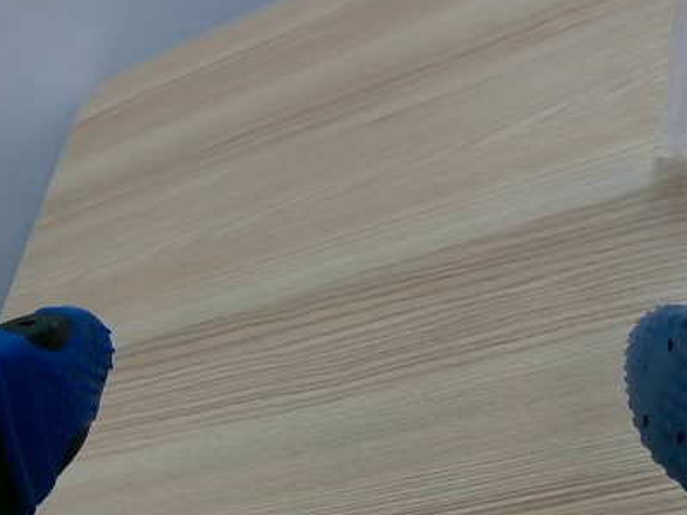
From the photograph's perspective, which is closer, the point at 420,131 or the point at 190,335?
the point at 190,335

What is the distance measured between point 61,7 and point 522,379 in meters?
0.61

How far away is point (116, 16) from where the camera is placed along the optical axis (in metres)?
0.73

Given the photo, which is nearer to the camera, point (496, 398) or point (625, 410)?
point (625, 410)

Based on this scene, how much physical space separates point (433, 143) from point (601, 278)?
0.497ft

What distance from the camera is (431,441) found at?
0.30 m

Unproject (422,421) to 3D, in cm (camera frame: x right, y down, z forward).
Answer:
(3.6, 7.4, 30.4)

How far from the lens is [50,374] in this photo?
9.2 centimetres

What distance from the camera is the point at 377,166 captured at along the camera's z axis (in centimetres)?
43.6

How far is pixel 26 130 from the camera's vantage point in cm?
67.6

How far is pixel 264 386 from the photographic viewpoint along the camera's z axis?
35.4 cm

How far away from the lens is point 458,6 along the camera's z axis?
0.52 m

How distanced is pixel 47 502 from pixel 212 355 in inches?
4.81

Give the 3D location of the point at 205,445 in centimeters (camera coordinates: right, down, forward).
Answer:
(-7.2, 9.8, 34.4)

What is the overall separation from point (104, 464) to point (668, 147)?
0.34 metres

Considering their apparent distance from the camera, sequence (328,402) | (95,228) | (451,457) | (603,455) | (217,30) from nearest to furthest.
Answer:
(603,455) → (451,457) → (328,402) → (95,228) → (217,30)

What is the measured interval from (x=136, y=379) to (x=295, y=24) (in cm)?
35.8

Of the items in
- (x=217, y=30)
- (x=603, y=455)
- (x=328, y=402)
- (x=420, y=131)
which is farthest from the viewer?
(x=217, y=30)

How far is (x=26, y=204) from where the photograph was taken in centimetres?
68.3

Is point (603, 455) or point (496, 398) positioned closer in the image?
point (603, 455)

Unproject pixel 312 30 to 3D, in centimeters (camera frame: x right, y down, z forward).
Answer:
(-2.7, -19.3, 59.0)

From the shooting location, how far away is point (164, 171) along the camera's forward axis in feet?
1.76
